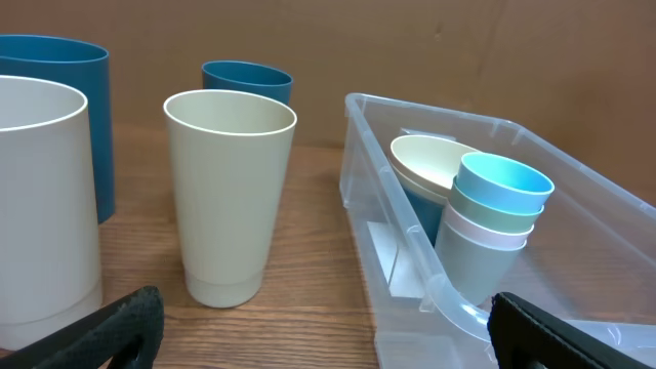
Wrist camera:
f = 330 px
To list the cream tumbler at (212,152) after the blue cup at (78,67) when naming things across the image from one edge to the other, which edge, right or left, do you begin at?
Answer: Left.
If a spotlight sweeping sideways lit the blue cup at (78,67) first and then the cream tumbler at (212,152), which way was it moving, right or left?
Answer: Right.
